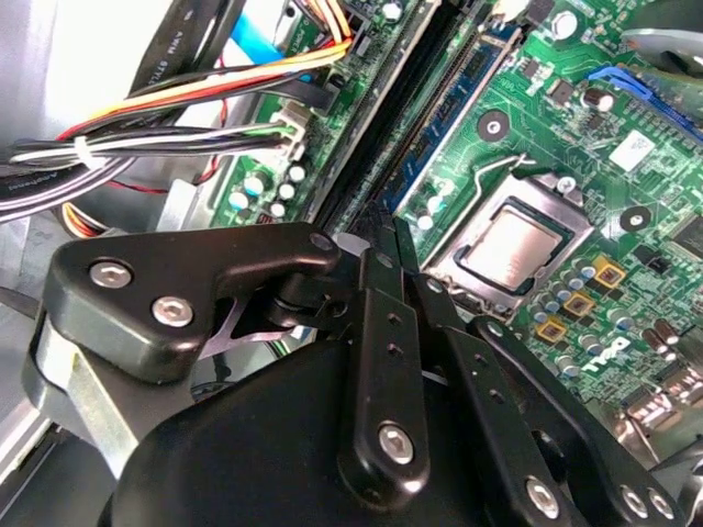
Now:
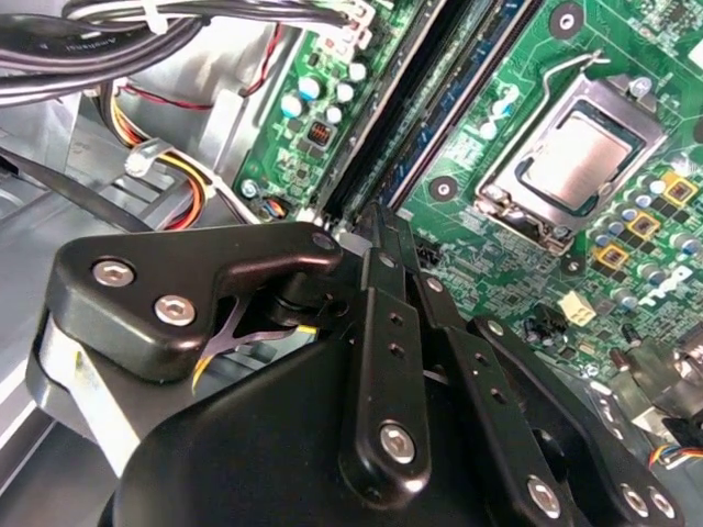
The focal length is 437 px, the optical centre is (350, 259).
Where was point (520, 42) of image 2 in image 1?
[452, 143]
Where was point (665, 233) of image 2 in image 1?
[601, 308]
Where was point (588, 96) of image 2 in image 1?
[517, 192]
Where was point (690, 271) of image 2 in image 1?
[628, 341]
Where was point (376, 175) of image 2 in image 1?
hidden
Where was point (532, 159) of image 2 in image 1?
[469, 246]
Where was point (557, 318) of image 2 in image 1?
hidden
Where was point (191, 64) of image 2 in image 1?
hidden
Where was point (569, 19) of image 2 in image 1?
[496, 125]
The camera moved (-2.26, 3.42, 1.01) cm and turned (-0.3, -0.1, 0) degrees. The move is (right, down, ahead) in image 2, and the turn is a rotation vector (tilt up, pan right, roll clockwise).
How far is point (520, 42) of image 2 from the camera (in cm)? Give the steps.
Same point in image 1: (452, 143)
Lens distortion: small
With the camera's turn undone = (452, 143) rotated by (0.3, 0.1, 0) degrees = (453, 140)
Shift in y = 140 - 42 = 98 px
Pixels from centre = 140 - 259 = -119 px
Depth = (focal length * move down - pixels from centre * move ahead) / shift = (437 * 3.42 - (-119) * 1.01) / 98 = (1494.54 - (-120.19)) / 98 = 1614.73 / 98 = 16.5 cm
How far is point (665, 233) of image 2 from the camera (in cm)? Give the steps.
Same point in image 1: (601, 308)
Lens distortion: small
With the camera's turn undone = (601, 308) rotated by (0.3, 0.1, 0) degrees = (602, 306)
Shift in y = 306 - 233 = 73 px
Pixels from centre = 306 - 259 = 47 px
Depth = (focal length * move down - pixels from centre * move ahead) / shift = (437 * 3.42 - 47 * 1.01) / 73 = (1494.54 - 47.47) / 73 = 1447.07 / 73 = 19.8 cm
